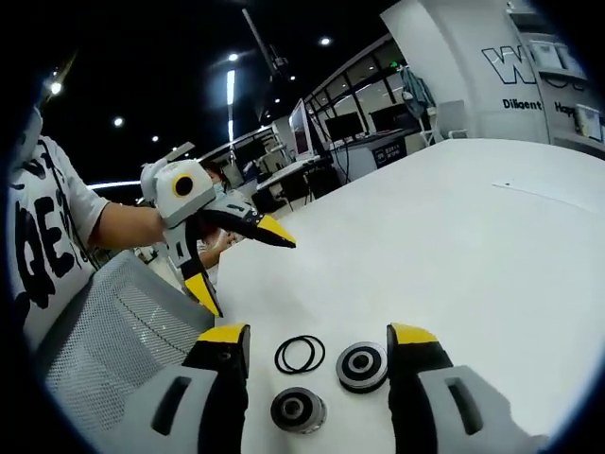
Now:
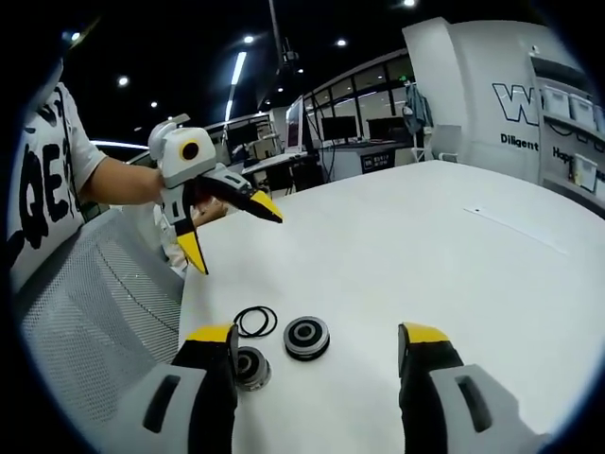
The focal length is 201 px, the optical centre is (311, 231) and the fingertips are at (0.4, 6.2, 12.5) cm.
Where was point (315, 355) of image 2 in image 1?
[375, 386]
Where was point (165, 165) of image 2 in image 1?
[161, 206]
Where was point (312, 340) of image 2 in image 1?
[370, 371]
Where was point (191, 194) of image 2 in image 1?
[196, 229]
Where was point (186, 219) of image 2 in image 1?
[192, 260]
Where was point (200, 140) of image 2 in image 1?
[193, 172]
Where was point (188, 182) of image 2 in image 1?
[189, 218]
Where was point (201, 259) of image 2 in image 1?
[213, 302]
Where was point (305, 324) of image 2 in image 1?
[361, 353]
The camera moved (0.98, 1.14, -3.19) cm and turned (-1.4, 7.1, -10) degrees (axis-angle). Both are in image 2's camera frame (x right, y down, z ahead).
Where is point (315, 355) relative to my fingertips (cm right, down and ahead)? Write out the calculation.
Match in image 1: (375, 386)
Lens distortion: too large to triangulate
Estimated depth ≈ 15.3 cm
Right of the camera ≈ 0.3 cm
Down from the camera ≈ 10.9 cm
From the fingertips = (right, down, depth) - fingertips = (0.3, 10.9, 15.3) - (0.4, 6.2, 12.5) = (-0.1, 4.7, 2.8) cm
If I closed now, would that point be between the fingertips? no
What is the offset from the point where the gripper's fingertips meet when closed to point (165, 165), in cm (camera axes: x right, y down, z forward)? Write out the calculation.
Match in image 1: (161, 206)
Lens distortion: too large to triangulate
Estimated depth ≈ 18.4 cm
Right of the camera ≈ -17.5 cm
Down from the camera ≈ -7.9 cm
From the fingertips = (right, down, depth) - fingertips = (-17.5, -7.9, 18.4) - (0.4, 6.2, 12.5) = (-17.9, -14.1, 5.9) cm
If I closed now, would that point be between the fingertips? no
